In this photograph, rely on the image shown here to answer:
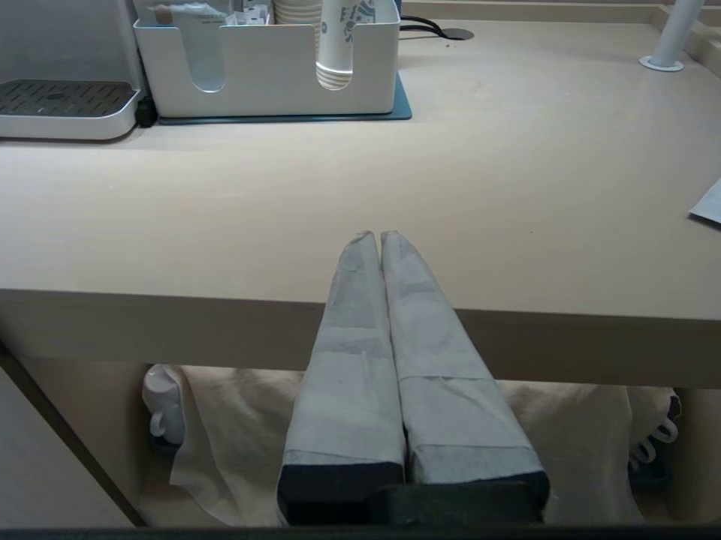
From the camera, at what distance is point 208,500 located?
0.725 m

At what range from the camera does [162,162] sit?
50.3cm

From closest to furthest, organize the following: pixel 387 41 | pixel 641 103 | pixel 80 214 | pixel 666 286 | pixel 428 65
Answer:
pixel 666 286 < pixel 80 214 < pixel 387 41 < pixel 641 103 < pixel 428 65

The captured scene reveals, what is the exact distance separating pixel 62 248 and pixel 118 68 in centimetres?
27.9

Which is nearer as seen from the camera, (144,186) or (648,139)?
(144,186)

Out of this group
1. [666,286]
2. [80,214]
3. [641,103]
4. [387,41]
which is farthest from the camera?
[641,103]

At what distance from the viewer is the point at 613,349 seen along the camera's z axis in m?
0.395

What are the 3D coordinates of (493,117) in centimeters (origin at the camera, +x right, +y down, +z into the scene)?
(15.7, -18.2, 59.5)

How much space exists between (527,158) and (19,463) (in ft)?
2.308

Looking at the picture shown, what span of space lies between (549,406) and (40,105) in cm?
73.4

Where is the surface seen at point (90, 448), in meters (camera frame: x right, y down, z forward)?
(-0.335, 0.221, 0.583)

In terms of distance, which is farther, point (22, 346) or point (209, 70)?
point (209, 70)

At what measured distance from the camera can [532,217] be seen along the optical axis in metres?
0.451

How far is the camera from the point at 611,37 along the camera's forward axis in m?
0.810

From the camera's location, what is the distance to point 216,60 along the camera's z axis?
0.525 metres

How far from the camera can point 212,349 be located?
0.413 metres

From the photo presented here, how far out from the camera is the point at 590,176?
0.504 metres

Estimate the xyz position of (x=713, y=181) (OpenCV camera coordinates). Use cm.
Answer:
(35.0, -8.8, 50.2)

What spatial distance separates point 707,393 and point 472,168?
48.6 centimetres

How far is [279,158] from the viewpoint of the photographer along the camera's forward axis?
51.4 cm

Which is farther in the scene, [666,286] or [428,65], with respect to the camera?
[428,65]

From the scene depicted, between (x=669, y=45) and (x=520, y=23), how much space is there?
9.71 inches

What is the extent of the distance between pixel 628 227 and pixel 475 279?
0.536 feet
